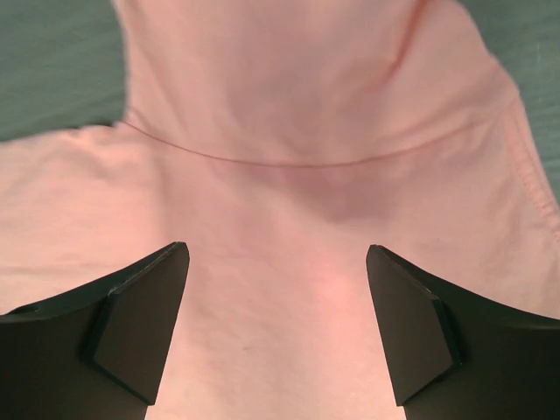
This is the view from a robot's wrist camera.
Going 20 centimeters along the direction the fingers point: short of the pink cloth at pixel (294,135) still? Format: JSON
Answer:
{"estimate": false}
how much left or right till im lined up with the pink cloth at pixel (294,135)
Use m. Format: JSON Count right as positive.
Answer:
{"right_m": 0.010}
